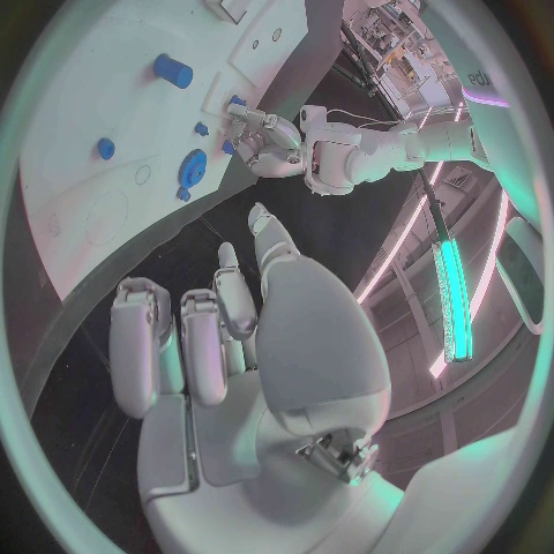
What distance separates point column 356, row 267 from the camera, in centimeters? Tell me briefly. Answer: Approximately 120 centimetres.
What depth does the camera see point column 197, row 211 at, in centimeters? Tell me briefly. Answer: Roughly 38 centimetres from the viewpoint.
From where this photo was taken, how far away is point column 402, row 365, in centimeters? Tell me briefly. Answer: 198 centimetres from the camera.
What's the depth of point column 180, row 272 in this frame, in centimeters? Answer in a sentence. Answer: I'd say 70 centimetres.
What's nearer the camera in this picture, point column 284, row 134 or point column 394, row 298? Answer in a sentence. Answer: Point column 284, row 134 is closest.
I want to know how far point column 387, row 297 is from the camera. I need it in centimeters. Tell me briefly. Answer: Estimated at 250 centimetres.
